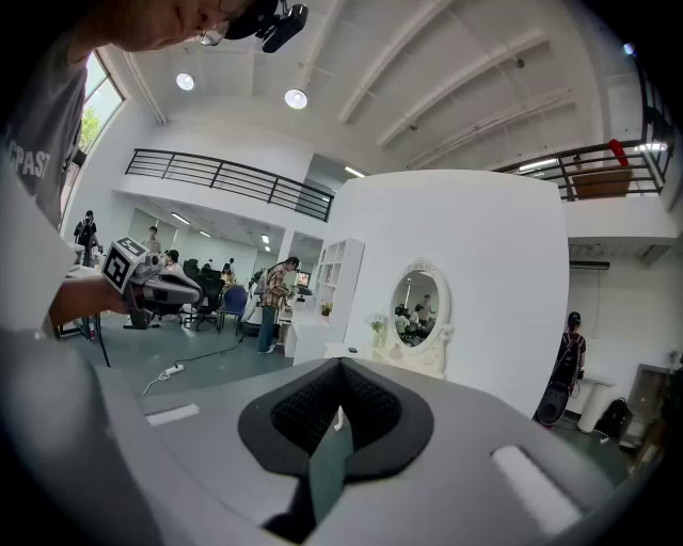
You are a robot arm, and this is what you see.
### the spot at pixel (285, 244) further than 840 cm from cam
no

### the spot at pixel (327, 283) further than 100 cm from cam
yes

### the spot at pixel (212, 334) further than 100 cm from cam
yes

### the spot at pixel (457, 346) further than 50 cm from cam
yes

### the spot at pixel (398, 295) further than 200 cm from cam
no

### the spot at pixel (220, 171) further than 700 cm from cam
no

